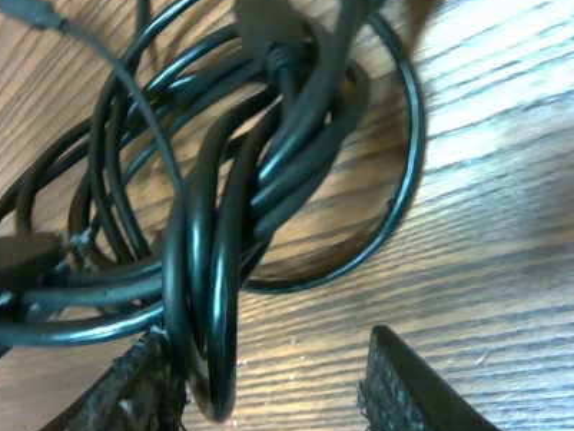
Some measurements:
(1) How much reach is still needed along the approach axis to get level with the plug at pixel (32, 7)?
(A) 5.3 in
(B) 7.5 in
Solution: (A)
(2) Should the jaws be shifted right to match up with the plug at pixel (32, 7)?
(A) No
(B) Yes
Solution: (A)
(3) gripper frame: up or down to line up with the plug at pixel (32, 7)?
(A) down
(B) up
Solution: (B)
